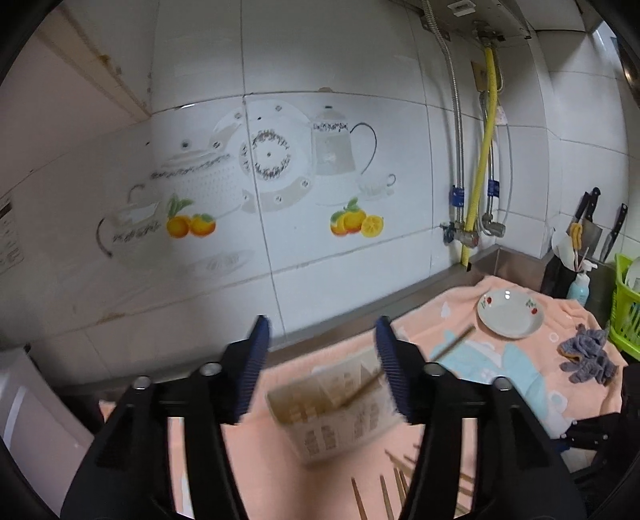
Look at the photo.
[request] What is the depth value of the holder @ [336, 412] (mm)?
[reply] 216 mm
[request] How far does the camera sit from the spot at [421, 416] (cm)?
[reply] 6.7 cm
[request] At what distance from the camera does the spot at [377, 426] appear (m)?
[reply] 0.272 m
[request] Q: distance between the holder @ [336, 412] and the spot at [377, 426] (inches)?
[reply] 4.3 in
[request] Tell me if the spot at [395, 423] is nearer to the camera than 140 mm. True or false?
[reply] False
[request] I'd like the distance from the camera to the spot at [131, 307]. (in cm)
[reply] 26.5 cm
